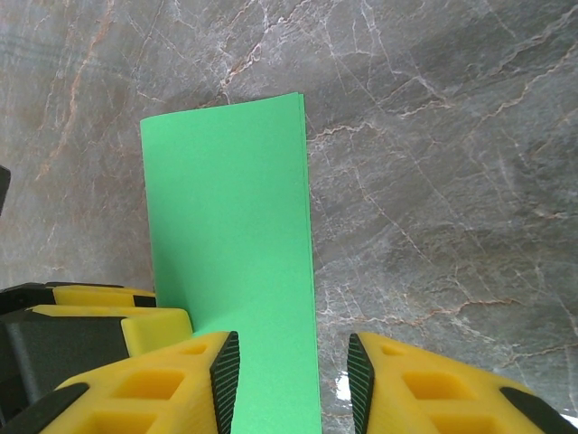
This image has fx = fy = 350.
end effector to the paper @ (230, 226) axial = 7.3 centimeters
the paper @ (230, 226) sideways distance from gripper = left 2.8 centimeters
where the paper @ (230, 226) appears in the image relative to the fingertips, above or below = above
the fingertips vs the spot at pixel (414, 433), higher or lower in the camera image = higher
